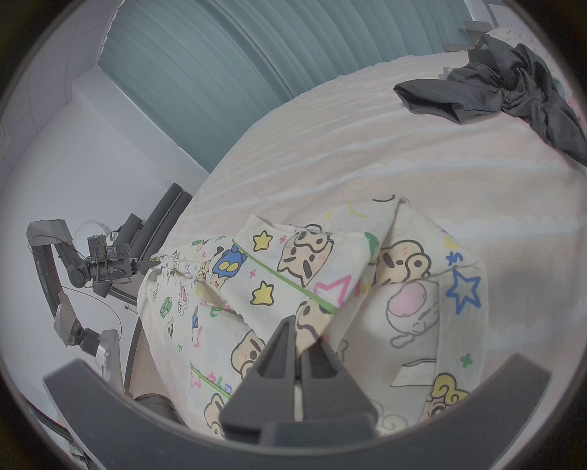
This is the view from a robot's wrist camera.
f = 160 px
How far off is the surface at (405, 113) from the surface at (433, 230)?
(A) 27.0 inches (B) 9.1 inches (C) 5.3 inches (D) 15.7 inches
(B)

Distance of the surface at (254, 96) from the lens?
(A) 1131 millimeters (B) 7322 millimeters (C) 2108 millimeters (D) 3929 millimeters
(A)

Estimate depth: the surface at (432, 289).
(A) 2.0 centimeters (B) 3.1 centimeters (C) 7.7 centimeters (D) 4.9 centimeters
(C)

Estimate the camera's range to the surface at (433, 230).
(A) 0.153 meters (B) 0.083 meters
(B)

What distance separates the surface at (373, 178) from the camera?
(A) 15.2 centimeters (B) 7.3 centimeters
(A)

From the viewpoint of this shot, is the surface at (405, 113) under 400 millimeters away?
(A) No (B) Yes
(B)

